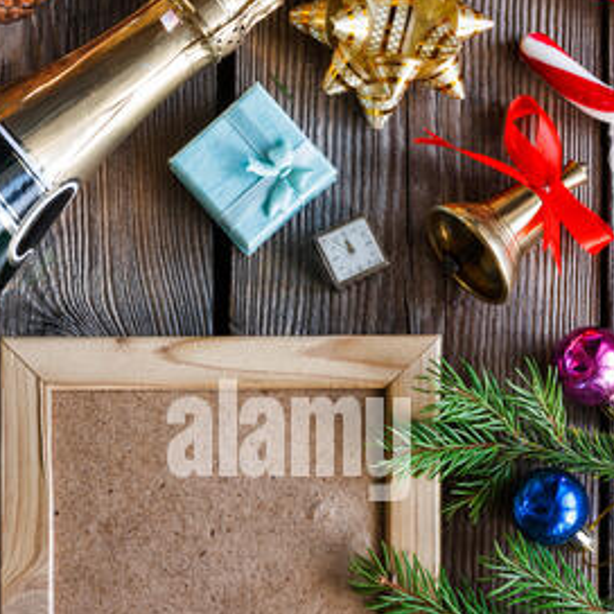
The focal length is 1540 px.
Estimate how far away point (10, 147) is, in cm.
62.4
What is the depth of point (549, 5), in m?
0.684
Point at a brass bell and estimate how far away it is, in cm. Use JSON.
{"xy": [490, 238], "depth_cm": 64.7}
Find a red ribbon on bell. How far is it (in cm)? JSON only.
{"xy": [540, 179], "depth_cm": 65.6}
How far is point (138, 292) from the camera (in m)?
0.677
